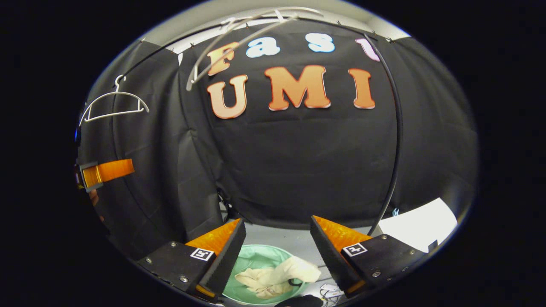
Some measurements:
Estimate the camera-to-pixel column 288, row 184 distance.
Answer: 1006 mm
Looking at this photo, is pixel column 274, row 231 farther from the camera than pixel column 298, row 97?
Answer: yes
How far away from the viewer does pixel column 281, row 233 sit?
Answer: 1057 mm
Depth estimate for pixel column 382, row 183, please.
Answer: 830 mm
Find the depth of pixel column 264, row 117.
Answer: 866 mm
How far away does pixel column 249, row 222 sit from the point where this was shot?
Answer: 1196 mm
